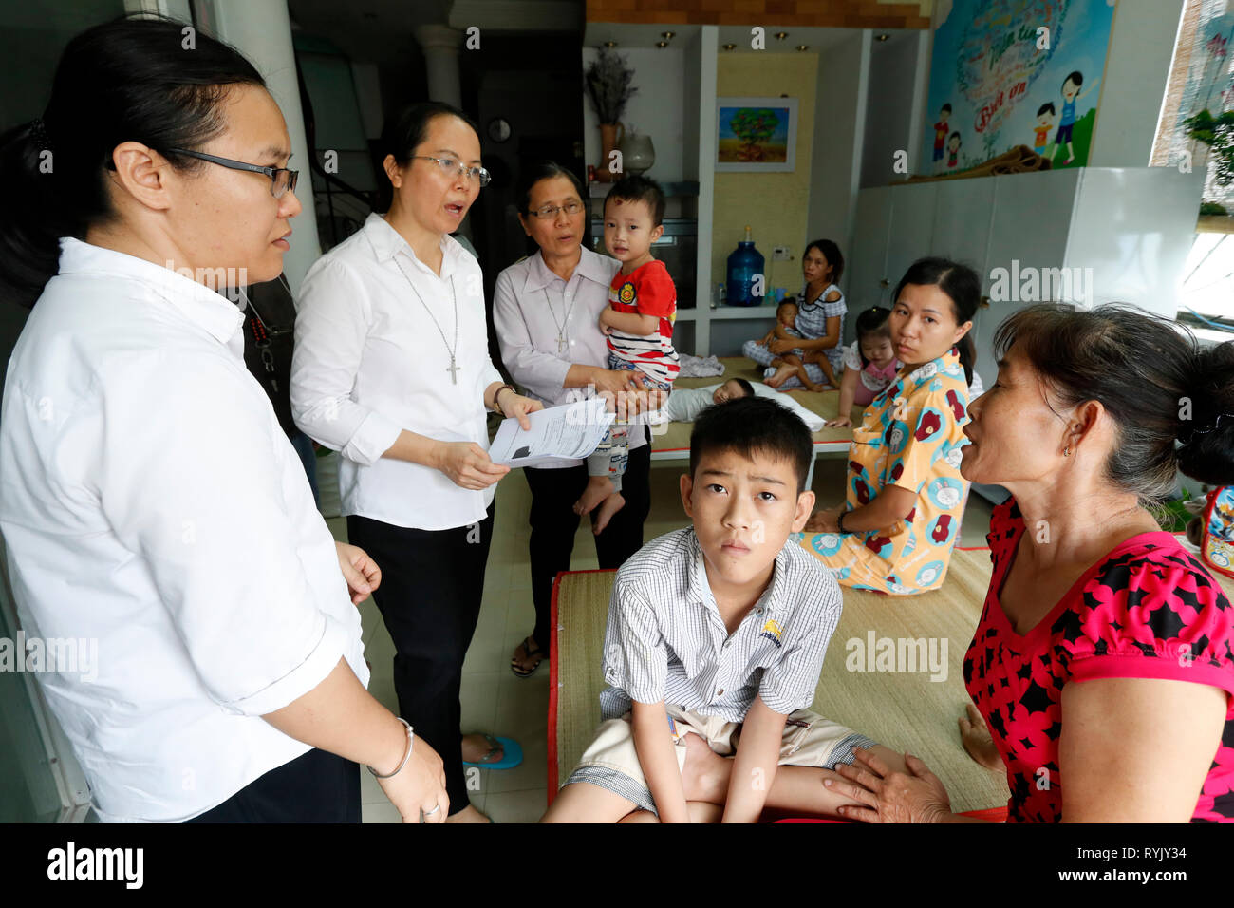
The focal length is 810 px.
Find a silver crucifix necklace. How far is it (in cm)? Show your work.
Pixel: (437, 324)
Edge pixels: (396, 255), (458, 382)
Apparent span = sqrt((458 - 396)**2 + (382 - 255)**2) = 141 px
Actual span ~ 27.5 cm
Depth = focal length * actual span / apparent span = 810 * 27.5 / 141 = 158.0 cm
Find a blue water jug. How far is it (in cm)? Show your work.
Pixel: (745, 274)
Edge pixels: (743, 305), (748, 226)
Apparent span = sqrt((748 - 743)**2 + (305 - 226)**2) = 79 px
Actual span ~ 48.6 cm
Depth = focal length * actual span / apparent span = 810 * 48.6 / 79 = 498.3 cm
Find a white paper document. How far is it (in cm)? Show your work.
Pixel: (551, 435)
Edge pixels: (489, 454), (615, 416)
Apparent span = sqrt((615 - 489)**2 + (454 - 416)**2) = 132 px
Actual span ~ 28.9 cm
Depth = focal length * actual span / apparent span = 810 * 28.9 / 132 = 177.3 cm
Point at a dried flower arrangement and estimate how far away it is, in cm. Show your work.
Pixel: (609, 85)
Edge pixels: (608, 48), (611, 122)
Apparent span = sqrt((611 - 608)**2 + (122 - 48)**2) = 74 px
Actual span ~ 41.2 cm
Depth = focal length * actual span / apparent span = 810 * 41.2 / 74 = 451.0 cm
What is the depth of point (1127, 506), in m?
1.15
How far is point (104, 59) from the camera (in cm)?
89.2
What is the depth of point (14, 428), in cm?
83.9
